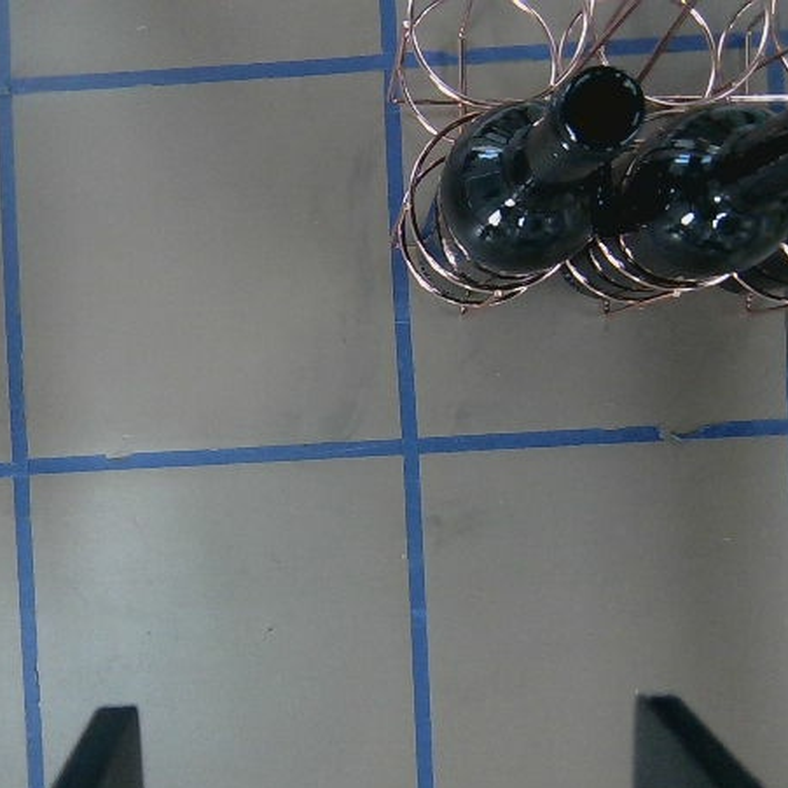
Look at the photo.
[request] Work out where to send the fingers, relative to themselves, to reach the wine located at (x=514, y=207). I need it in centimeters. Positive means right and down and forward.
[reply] [6.4, -12.7, 17.2]
